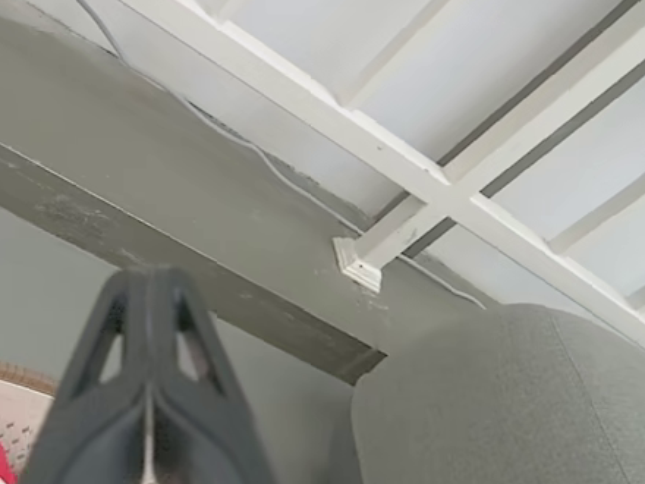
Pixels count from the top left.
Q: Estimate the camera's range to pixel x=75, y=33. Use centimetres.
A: The depth is 94.0 cm.
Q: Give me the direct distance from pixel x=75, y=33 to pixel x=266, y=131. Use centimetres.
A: Around 33.0 cm.
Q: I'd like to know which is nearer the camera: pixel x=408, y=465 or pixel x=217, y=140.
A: I'd say pixel x=408, y=465.
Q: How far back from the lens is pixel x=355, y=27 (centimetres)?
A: I'd estimate 108.1 cm.
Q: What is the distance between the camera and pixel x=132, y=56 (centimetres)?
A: 101.5 cm from the camera.
